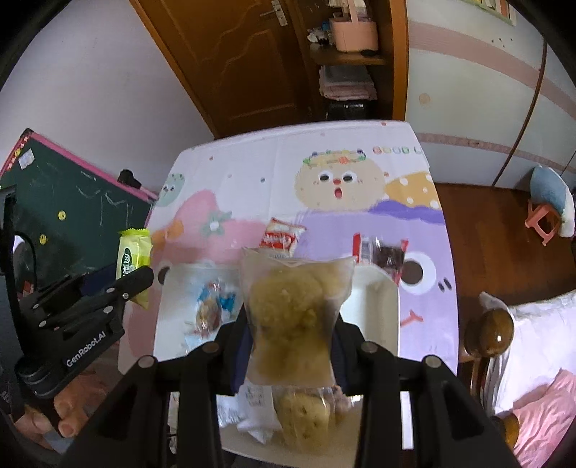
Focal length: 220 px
Question: If I drag the red-and-white packet at 283,236 straight toward the red-edged dark packet at 382,252, which way does it move in the image, right or left?
[1] left [2] right
Answer: [2] right

Question: Rotate the picture so its right edge becomes the top. Is the red-edged dark packet at 382,252 now below or above the red-and-white packet at 283,236?
[1] below [2] above
Answer: [2] above

